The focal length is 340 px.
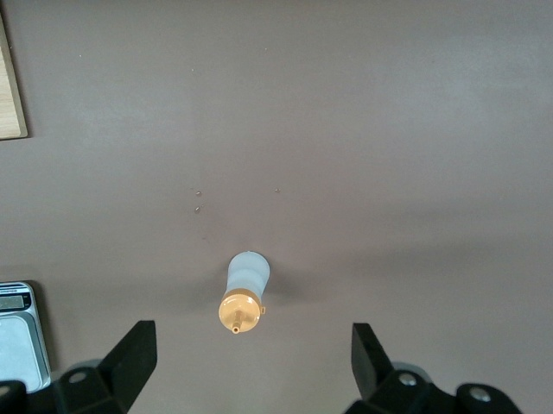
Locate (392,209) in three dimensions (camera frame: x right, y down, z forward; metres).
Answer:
(0.193, 0.001, 0.565)

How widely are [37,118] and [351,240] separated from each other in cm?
55.5

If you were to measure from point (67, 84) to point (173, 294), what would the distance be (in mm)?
387

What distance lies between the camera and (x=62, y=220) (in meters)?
0.57

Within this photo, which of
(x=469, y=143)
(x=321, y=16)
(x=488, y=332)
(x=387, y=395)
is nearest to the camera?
(x=387, y=395)

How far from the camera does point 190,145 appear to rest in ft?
1.79

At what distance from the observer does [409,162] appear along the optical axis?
55.2 cm

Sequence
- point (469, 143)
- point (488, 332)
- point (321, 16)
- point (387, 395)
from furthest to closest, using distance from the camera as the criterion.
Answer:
point (488, 332) > point (469, 143) > point (321, 16) > point (387, 395)

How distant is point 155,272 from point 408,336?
47.0 centimetres

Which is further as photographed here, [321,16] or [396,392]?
[321,16]

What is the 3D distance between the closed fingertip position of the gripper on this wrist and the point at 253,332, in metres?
0.47

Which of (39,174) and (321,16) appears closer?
(321,16)

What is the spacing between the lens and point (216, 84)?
52.9 centimetres

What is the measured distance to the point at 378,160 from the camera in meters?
0.55

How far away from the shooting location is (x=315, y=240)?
574mm

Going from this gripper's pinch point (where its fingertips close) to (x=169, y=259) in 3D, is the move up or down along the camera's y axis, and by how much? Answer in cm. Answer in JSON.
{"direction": "down", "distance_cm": 2.9}

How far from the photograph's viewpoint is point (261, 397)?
62.8cm

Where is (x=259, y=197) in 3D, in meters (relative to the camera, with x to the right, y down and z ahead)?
(-0.032, -0.018, 0.561)

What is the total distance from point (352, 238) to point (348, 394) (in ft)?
1.00

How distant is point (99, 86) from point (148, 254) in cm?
28.6

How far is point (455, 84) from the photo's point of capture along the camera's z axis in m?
0.53

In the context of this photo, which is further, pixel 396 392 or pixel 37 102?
pixel 37 102

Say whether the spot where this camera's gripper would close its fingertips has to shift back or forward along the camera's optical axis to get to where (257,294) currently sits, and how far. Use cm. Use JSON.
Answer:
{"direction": "forward", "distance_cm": 29.4}

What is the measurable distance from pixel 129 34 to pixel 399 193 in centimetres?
50.3

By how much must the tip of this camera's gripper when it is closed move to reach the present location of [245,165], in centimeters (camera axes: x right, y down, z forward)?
(-4.3, -13.1, 38.8)

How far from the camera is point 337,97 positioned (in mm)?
533

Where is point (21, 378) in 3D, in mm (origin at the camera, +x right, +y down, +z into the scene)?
(-447, 296, 577)
